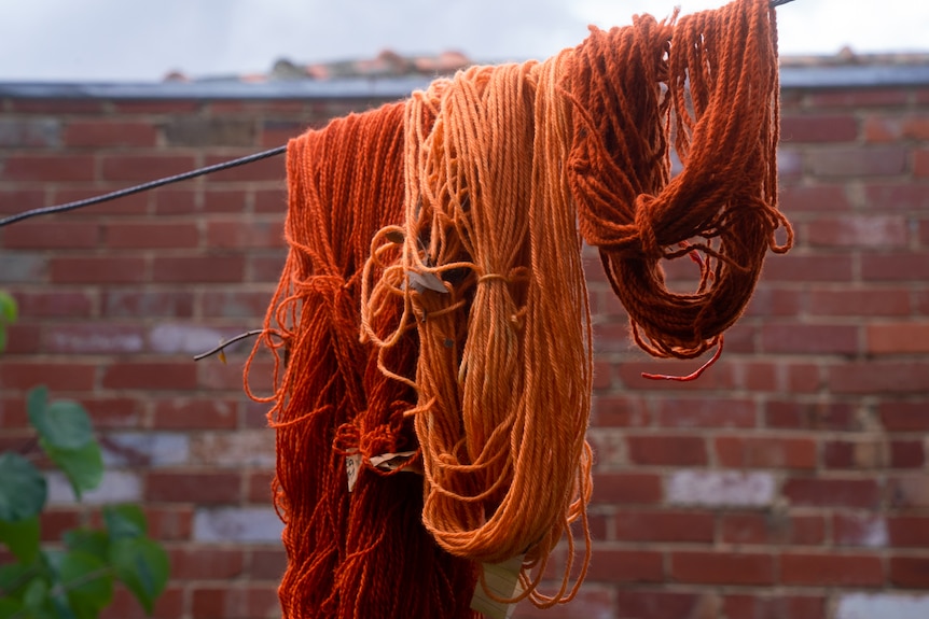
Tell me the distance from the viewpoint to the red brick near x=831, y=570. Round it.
3.2 m.
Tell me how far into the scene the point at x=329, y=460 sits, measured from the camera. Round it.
2.3 m.
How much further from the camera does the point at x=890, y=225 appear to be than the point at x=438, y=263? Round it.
1.1 m.
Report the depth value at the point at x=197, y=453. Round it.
3.4 m.
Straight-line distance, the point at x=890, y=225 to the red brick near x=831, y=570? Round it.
0.8 m.
